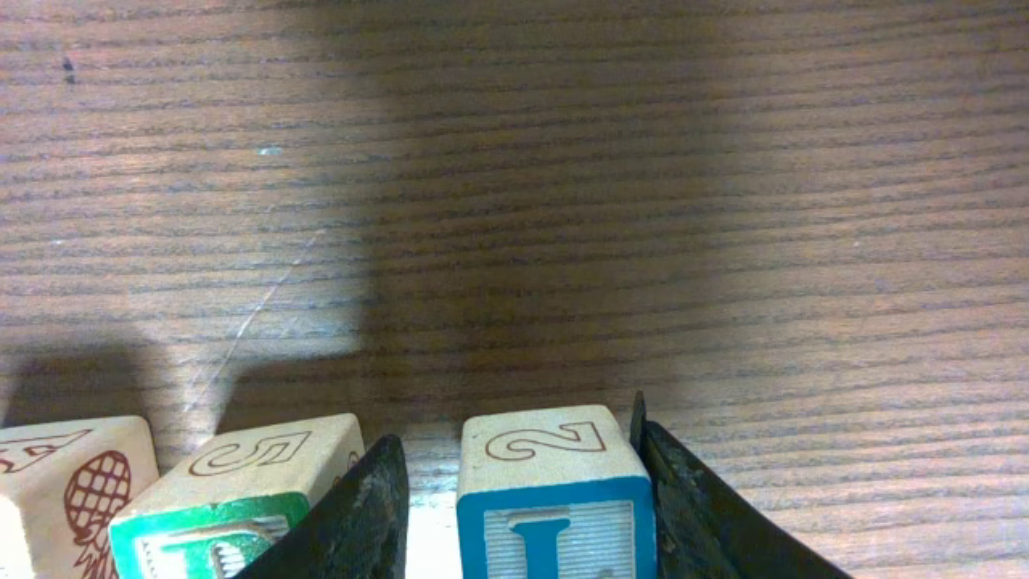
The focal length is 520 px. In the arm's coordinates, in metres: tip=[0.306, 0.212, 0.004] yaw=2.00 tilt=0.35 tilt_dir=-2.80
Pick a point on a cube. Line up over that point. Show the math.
Cube: pixel (555, 499)
Spot straight below the gripper: (508, 478)
Offset right in the image ≈ 0.006 m
Offset up in the image ≈ 0.006 m (measured in the arm's xy plane; from this camera angle, the point appears below the landing spot)
Image right, in the arm's axes = (cos(yaw), sin(yaw)) = (cos(2.00), sin(2.00)) = (-0.416, 0.909)
Image up, in the arm's axes = (-sin(yaw), cos(yaw)) = (-0.909, -0.416)
Move = offset right * image right + offset up * image up = 0.006 * (-0.416, 0.909) + 0.006 * (-0.909, -0.416) = (-0.008, 0.003) m
Target = tip + move = (0.306, 0.212) + (-0.008, 0.003) = (0.298, 0.215) m
Distance to move = sqrt((-0.008)^2 + 0.003^2) = 0.009 m
Already lined up (within 0.02 m)? 0.009 < 0.02, so yes
